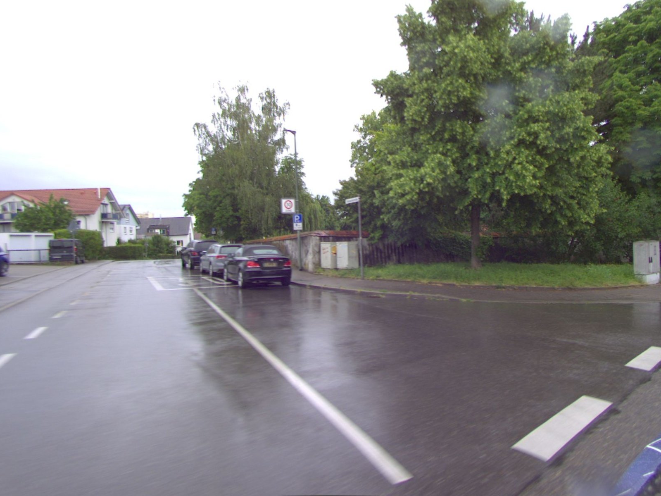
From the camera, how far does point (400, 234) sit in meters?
17.8

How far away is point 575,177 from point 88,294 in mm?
15510

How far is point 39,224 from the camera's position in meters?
40.5

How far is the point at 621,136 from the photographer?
21.6m

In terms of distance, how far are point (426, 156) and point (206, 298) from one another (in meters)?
7.77

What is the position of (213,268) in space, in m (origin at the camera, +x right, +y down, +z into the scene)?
(-5.11, 0.85, 18.02)

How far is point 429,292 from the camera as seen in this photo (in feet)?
37.9

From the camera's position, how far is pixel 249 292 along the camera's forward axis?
13016mm

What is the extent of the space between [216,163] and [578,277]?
3531cm

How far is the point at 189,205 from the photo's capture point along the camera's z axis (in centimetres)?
3921

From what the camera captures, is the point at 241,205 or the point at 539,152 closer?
the point at 539,152

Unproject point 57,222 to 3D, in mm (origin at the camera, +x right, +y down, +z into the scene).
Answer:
(-27634, -2514, 41533)

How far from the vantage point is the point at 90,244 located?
123ft

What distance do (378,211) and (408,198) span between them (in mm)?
6656

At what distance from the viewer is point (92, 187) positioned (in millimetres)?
61951

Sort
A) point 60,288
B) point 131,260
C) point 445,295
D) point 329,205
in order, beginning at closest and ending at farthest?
point 445,295
point 60,288
point 329,205
point 131,260

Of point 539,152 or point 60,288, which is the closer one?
point 539,152

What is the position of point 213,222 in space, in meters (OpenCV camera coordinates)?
(-11.19, -2.38, 39.33)

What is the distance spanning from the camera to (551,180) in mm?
12196

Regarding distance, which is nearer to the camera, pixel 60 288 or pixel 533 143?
pixel 533 143

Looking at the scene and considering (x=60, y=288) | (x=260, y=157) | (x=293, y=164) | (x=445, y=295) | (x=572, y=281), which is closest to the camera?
(x=445, y=295)

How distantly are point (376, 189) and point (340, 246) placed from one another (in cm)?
336

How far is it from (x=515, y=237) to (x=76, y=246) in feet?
99.9
